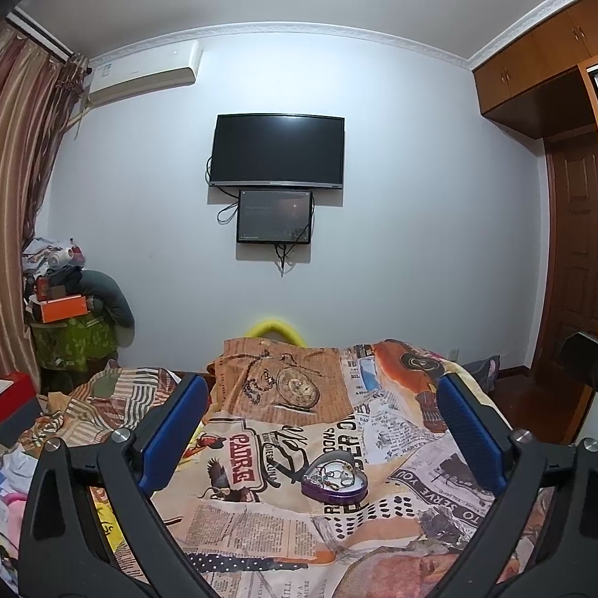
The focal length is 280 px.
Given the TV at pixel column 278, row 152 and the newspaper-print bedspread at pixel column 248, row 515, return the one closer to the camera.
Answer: the newspaper-print bedspread
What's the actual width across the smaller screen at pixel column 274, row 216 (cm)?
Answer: 38.6 centimetres
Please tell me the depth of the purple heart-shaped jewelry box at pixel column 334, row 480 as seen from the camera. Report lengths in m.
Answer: 0.378 metres
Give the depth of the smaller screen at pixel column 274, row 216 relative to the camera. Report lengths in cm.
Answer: 143.8 centimetres
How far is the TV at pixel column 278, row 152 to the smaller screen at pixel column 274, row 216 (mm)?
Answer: 366 millimetres
